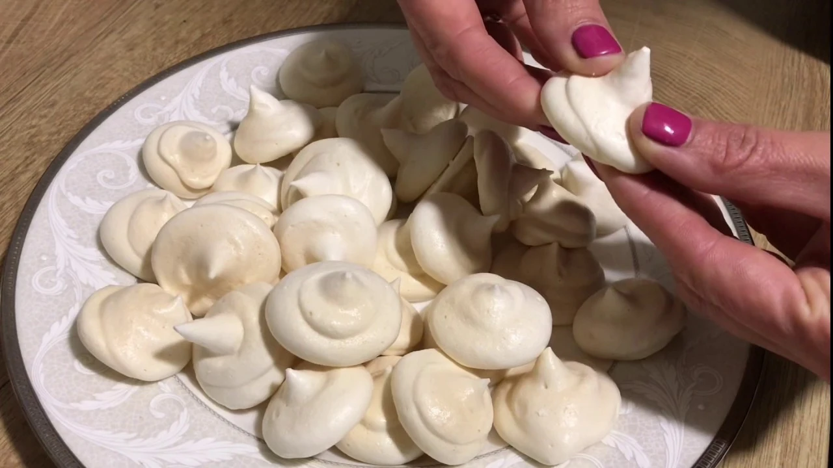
Q: What distance is the meringue cookie at 334,313 from the camera at (centimetres)?
A: 30.3 cm
Q: What's farther from the viewpoint: the spot at pixel 805,158 or the spot at pixel 709,400?
A: The spot at pixel 709,400
Q: For this image, determine the depth of the spot at pixel 354,382. [centimetres]
A: 30.5 cm
Q: Tell me how far into the scene the spot at pixel 261,267 sits, measured from the camera. [centimetres]
A: 32.9 cm
